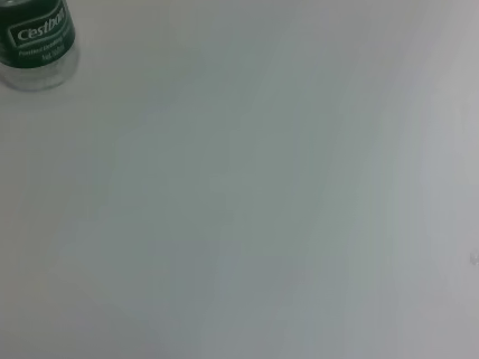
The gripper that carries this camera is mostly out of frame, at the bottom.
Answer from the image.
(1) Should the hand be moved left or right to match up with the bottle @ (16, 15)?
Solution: left
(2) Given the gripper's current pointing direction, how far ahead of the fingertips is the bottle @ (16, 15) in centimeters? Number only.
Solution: 31.7
